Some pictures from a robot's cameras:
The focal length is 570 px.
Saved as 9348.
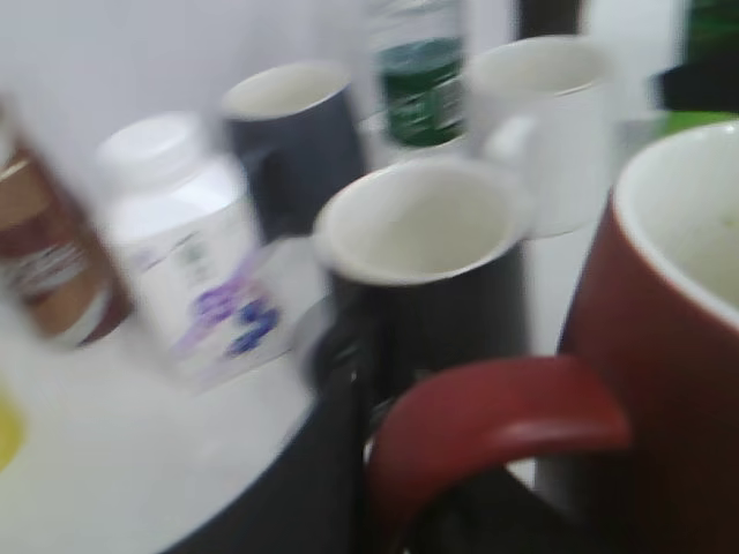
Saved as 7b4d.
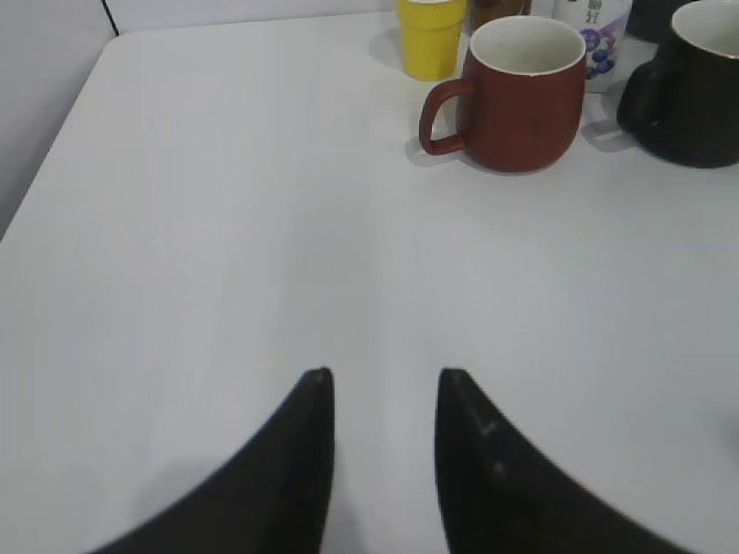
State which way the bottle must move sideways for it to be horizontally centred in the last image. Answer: left
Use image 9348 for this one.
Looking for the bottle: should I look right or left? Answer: left
